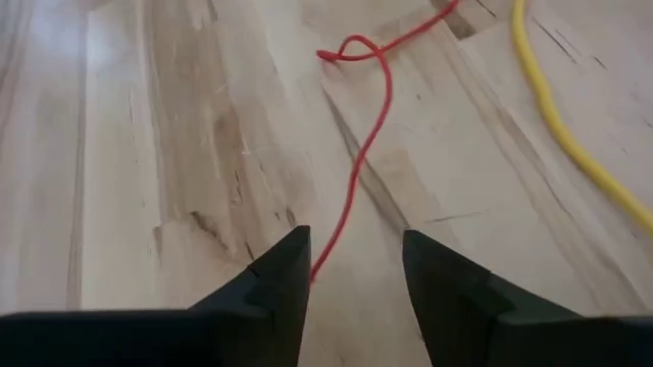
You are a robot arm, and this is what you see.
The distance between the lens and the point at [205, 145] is 7.1 inches.
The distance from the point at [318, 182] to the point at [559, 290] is 3.9 inches.
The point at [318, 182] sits 6.0 inches from the camera.
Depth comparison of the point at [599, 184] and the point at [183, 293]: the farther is the point at [183, 293].
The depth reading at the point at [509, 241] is 4.8 inches.
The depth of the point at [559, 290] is 4.4 inches.
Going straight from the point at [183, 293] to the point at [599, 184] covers 6.9 inches.
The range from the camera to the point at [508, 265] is 4.7 inches.
